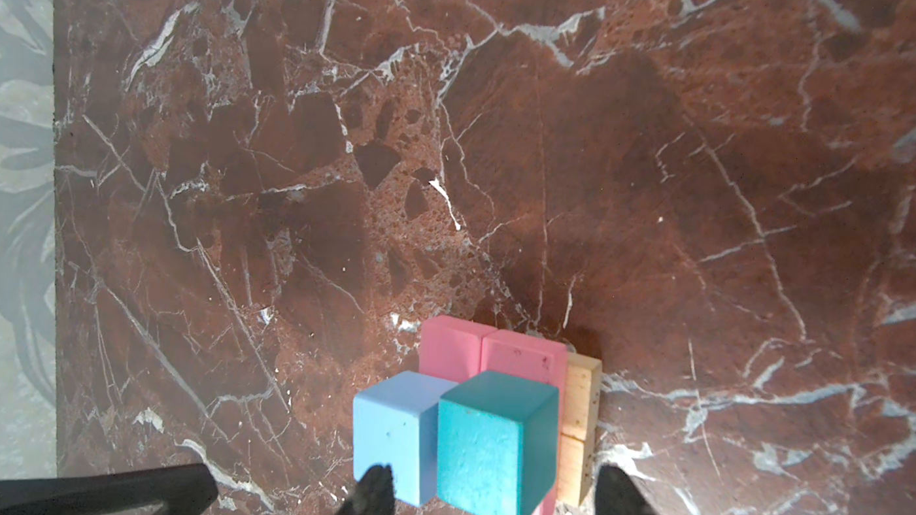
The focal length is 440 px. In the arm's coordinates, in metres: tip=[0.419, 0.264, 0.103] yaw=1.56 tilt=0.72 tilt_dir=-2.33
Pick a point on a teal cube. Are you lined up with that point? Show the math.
Teal cube: at (495, 444)
Where the gripper would land if lowered straight down: (600, 380)
Error right in the picture ~ -0.015 m
Error up in the picture ~ -0.005 m
Picture right, in the arm's axes = (cos(yaw), sin(yaw)) = (cos(1.56), sin(1.56)) = (0.011, 1.000)
Picture up, in the arm's axes = (-sin(yaw), cos(yaw)) = (-1.000, 0.011)
Move = error right * picture right + error up * picture up = -0.015 * (0.011, 1.000) + (-0.005) * (-1.000, 0.011) = (0.005, -0.015) m
Target = tip + move = (0.419, 0.264) + (0.005, -0.015) = (0.424, 0.249) m
Length of the move = sqrt(0.005**2 + (-0.015)**2) = 0.016 m
Lined up (within 0.02 m)? 0.016 < 0.02, so yes
